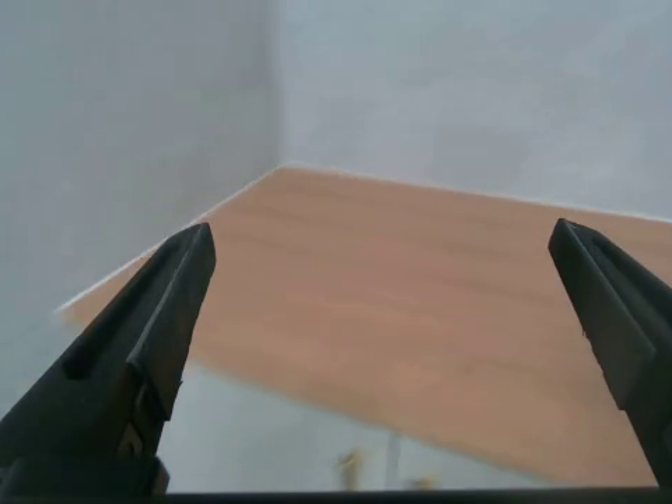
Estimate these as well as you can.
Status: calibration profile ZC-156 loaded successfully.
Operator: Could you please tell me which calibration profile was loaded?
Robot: The calibration profile that was loaded is ZC-156.
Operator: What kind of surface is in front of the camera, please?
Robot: A bare, brown, wood-like countertop.
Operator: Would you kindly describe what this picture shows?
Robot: A blurry view between two dark gripper fingers shows an empty brown surface against pale walls, with a pale front and gold-coloured fittings below it.
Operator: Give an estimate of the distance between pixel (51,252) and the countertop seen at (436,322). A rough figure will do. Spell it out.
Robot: Nineteen inches.
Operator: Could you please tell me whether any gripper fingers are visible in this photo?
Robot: Yes, dark gripper fingers are visible at the left and right edges.
